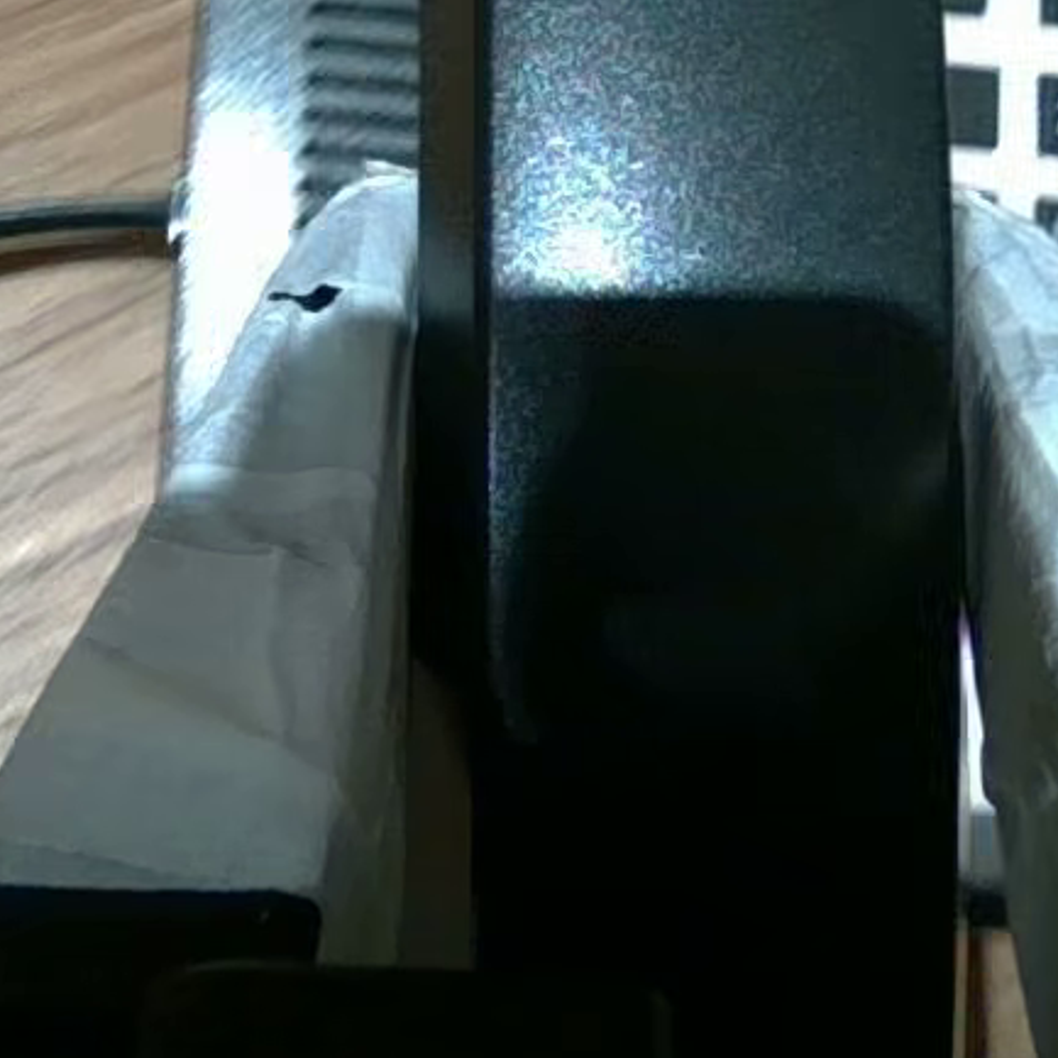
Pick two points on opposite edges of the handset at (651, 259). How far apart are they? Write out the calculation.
True size ≈ 3.2 cm
Edges: (422, 257), (950, 263)
Size in the image = sqrt((950 - 422)^2 + (263 - 257)^2) = 528 px
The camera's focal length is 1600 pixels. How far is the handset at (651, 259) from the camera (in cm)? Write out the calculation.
Depth = focal length * true size / size in the image = 1600 * 3.2 / 528 = 9.7 cm
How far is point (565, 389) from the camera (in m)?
0.09
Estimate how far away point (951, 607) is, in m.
0.09
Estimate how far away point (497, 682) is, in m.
0.09
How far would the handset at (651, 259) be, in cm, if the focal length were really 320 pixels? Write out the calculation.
Depth = focal length * true size / size in the image = 320 * 3.2 / 528 = 1.9 cm
